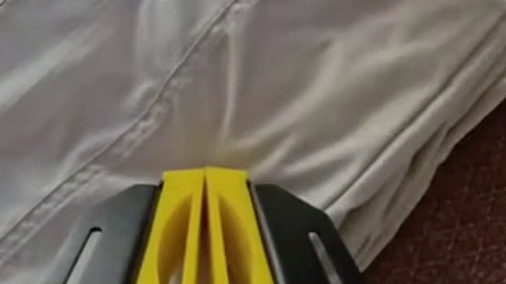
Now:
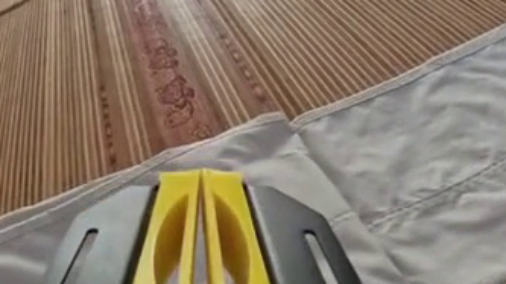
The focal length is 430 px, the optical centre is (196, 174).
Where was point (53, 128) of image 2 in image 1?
out of view
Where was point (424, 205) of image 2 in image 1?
out of view
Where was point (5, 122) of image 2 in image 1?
out of view
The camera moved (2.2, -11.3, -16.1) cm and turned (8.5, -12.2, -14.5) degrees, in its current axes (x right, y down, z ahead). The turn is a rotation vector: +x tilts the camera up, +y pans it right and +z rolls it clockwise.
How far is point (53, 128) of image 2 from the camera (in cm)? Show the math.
In image 1: out of view, so can't triangulate
Depth ≈ 68.9 cm
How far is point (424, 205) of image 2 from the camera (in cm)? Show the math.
In image 1: out of view, so can't triangulate
Depth ≈ 39.8 cm
